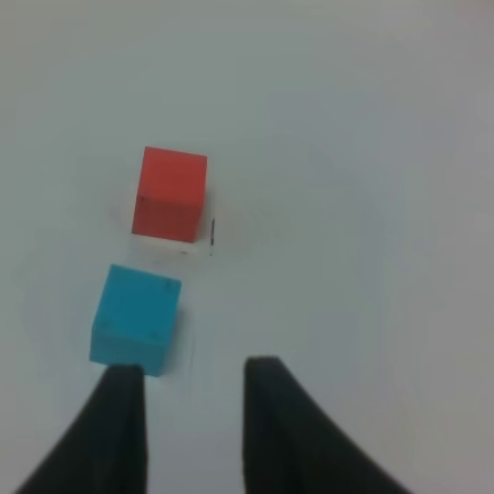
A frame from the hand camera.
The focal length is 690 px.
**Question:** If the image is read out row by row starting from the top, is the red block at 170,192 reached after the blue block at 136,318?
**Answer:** No

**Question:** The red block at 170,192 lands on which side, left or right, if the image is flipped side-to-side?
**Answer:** Right

